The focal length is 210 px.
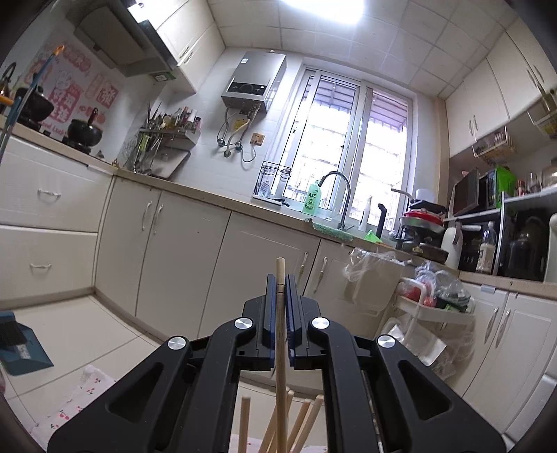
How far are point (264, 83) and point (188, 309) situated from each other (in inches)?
58.75

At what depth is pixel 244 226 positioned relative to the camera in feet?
2.784

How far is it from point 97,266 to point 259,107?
4.827 feet

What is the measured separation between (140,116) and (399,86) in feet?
7.516

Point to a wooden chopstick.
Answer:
(280, 335)

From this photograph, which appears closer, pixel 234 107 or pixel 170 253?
pixel 170 253

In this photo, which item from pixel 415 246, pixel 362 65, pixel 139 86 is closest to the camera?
pixel 415 246

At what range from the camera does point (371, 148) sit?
152.0 cm

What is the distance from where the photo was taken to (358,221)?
143.9cm

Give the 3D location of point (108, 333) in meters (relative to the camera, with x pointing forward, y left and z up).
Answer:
(0.703, 0.817, -0.516)

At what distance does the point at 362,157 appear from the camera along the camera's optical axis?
4.925 ft

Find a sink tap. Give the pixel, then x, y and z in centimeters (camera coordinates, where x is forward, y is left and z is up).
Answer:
[348, 196], at (125.0, -43.8, 18.3)

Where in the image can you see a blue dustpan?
[21,349]

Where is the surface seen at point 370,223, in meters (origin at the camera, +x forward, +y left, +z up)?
(1.404, -0.656, 0.026)

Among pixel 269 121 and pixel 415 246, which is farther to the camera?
pixel 269 121

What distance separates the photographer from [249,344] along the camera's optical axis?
0.236 feet

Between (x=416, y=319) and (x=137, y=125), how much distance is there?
2125mm

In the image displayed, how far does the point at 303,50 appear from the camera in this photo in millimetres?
1430

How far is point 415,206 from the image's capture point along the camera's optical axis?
112.4 centimetres

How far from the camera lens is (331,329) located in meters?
0.073
